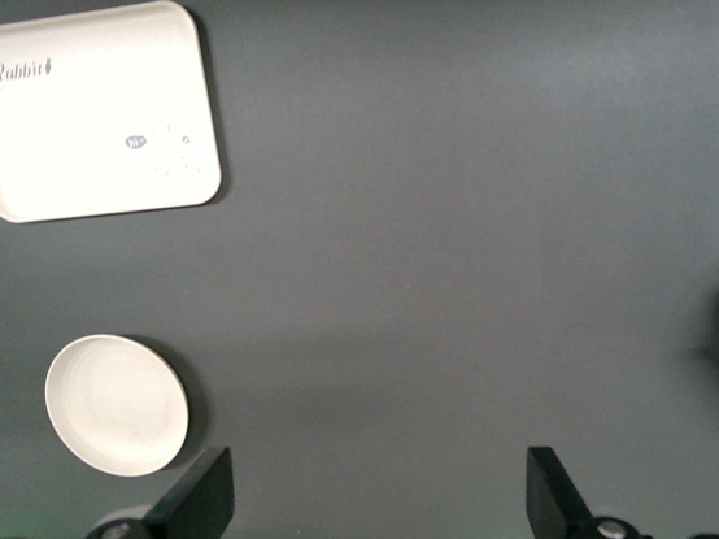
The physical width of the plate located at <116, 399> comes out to 0.191 meters.
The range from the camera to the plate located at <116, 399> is 0.668 meters.
